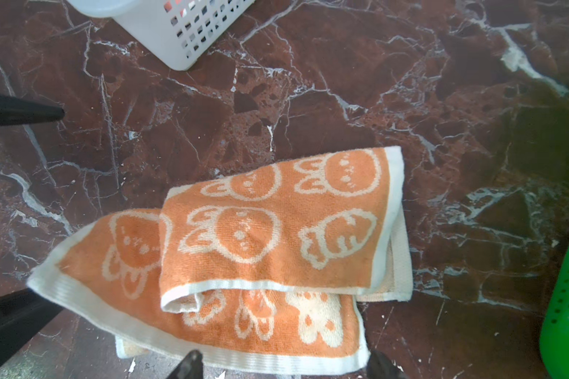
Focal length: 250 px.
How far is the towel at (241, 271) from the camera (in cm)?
16.8
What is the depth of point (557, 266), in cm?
20.0
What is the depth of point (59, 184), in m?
0.271
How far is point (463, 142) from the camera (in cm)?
22.8
